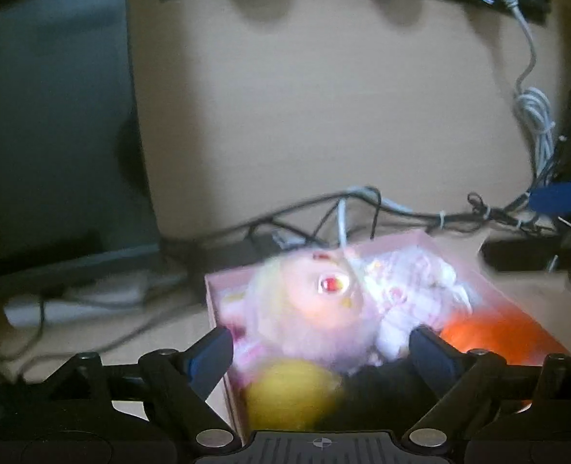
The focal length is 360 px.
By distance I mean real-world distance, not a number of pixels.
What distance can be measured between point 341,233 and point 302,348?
0.146 meters

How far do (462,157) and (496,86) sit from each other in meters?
0.110

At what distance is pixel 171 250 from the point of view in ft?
1.277

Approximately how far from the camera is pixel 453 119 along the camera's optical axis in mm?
396

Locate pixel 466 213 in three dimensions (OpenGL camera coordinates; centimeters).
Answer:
(24.6, 2.7, -45.0)

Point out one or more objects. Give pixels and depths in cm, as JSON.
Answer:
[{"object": "pink box", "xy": [218, 299], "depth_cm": 26.1}]

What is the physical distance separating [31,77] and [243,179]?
24.2cm

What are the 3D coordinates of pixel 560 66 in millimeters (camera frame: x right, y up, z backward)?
(396, 254, -378)

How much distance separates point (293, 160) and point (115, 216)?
20.5cm

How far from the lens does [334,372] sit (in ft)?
0.649

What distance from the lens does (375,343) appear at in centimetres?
21.3

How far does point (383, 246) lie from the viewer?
30.3cm

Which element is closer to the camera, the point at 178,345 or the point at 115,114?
the point at 115,114

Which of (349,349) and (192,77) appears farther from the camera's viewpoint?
(192,77)

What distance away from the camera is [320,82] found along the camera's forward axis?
35.4 centimetres

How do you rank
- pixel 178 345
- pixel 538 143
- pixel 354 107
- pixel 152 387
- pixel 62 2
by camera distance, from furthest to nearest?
pixel 538 143 > pixel 354 107 > pixel 178 345 > pixel 62 2 > pixel 152 387

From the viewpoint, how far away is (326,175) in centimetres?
39.8

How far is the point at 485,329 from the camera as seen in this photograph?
21.6 centimetres
